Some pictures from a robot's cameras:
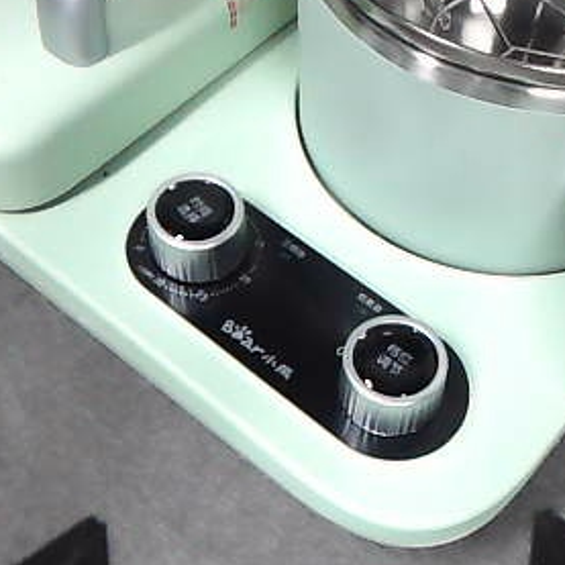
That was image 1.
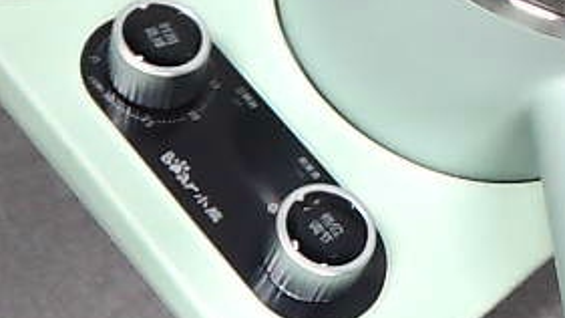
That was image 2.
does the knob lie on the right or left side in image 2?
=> left
